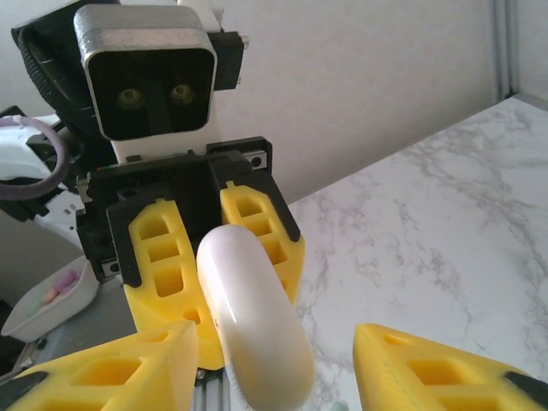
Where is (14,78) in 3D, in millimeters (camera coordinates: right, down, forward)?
(-479, -240, 619)

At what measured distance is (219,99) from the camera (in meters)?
0.687

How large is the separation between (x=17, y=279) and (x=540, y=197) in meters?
1.278

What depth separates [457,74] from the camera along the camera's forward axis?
0.740 metres

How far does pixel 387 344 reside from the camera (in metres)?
0.075

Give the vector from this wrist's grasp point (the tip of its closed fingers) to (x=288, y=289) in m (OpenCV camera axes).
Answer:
(0.005, -0.005, 0.031)

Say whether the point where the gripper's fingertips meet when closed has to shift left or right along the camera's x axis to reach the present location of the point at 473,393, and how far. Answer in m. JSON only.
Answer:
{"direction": "right", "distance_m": 0.034}

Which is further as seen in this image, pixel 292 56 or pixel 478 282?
pixel 292 56

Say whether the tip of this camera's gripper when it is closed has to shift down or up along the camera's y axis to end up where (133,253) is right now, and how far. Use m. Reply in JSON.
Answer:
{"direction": "up", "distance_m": 0.019}

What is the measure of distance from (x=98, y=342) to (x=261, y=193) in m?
0.762

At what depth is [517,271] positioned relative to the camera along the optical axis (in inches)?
17.52

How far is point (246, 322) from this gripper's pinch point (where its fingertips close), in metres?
0.010

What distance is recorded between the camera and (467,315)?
17.10 inches

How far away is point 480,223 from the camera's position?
525 mm

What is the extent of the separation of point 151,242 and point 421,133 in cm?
81.8

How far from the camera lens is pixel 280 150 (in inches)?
30.61

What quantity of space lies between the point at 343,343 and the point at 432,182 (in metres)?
0.349

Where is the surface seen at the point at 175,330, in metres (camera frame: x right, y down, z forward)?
(-0.024, 0.030, 0.082)

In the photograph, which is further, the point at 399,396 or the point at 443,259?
the point at 443,259

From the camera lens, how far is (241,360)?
3.43 inches

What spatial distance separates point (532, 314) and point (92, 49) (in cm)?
50.4

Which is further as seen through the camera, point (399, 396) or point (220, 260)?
point (220, 260)

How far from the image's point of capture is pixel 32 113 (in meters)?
0.658

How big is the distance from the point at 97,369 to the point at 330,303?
505mm

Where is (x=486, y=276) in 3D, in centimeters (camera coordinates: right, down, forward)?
(29.2, 9.3, 46.0)

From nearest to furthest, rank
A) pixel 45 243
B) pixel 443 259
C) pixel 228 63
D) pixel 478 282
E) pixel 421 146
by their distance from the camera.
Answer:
pixel 228 63 → pixel 478 282 → pixel 443 259 → pixel 421 146 → pixel 45 243

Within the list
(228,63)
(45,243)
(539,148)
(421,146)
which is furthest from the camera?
(45,243)
